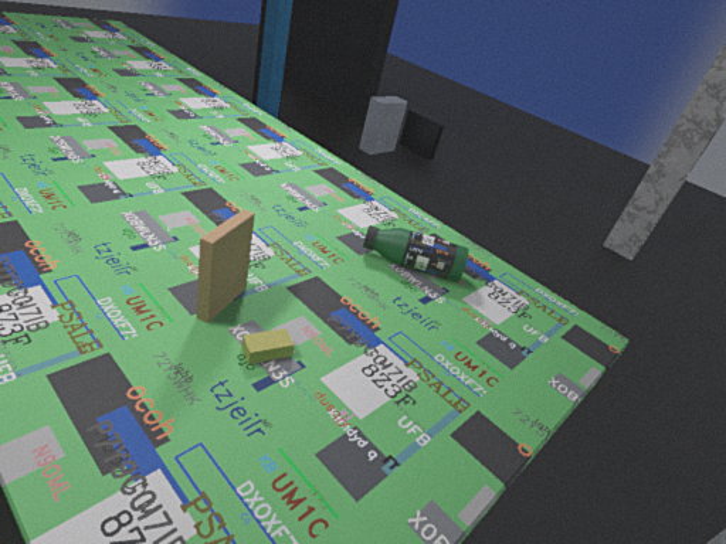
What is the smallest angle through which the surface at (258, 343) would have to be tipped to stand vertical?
Around 88 degrees.

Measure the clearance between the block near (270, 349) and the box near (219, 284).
Around 4.3 centimeters.

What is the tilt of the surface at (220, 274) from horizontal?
Around 90 degrees.

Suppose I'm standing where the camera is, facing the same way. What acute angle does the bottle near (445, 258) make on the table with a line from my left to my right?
Around 11 degrees.

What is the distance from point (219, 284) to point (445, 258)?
Around 27.7 centimeters.

